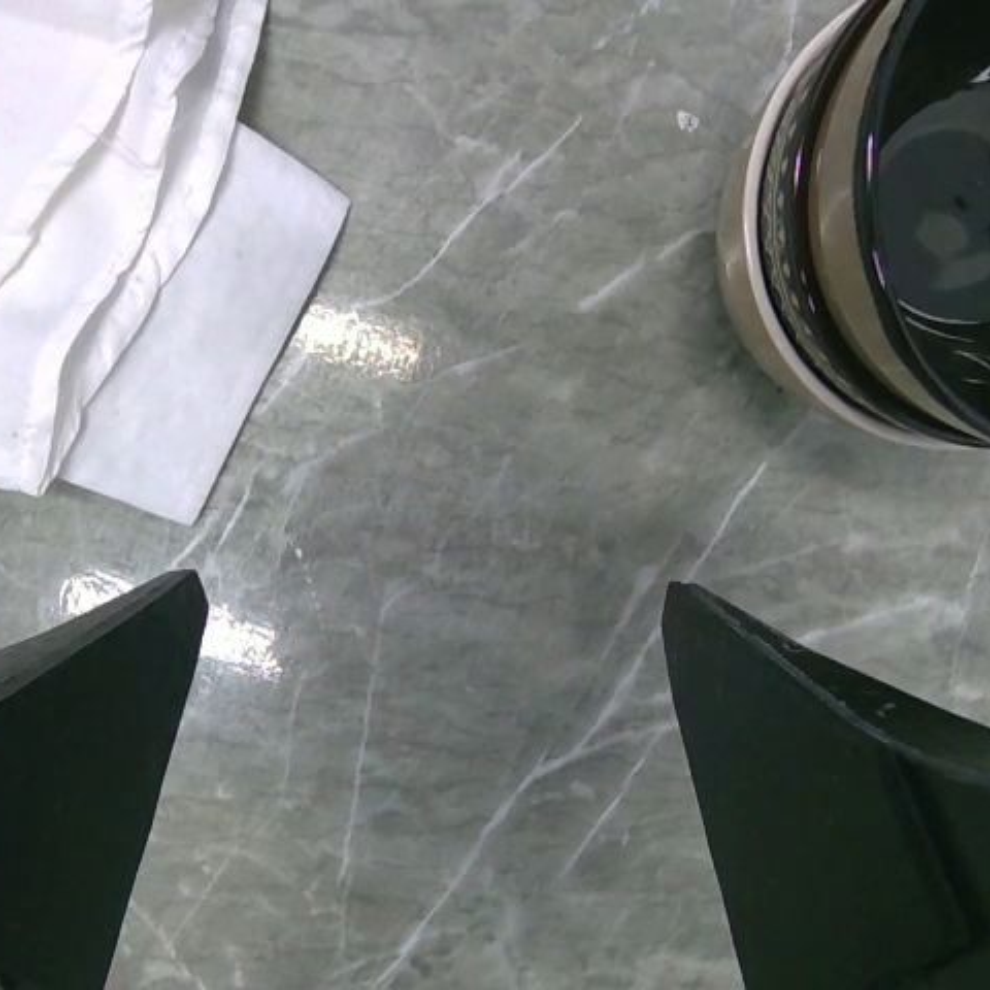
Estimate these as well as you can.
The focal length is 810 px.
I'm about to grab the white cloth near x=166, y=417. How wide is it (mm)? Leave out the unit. 35
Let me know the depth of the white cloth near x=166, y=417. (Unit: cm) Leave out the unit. 22.9
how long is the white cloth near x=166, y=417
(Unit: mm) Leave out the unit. 108
